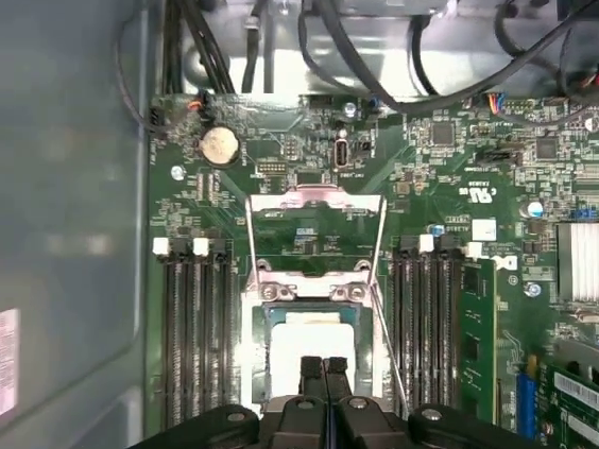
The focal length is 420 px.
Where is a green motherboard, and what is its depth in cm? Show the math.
Pixel: (445, 207)
Opposite edges: (149, 263), (582, 271)
Size in the image = sqrt((582 - 149)^2 + (271 - 263)^2) = 433 px
Real size ≈ 23.1 cm
Distance = focal length * real size / size in the image = 420 * 23.1 / 433 = 22.4 cm
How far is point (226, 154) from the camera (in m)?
0.226
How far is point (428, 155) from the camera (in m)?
0.233
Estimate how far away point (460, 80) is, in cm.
24.7
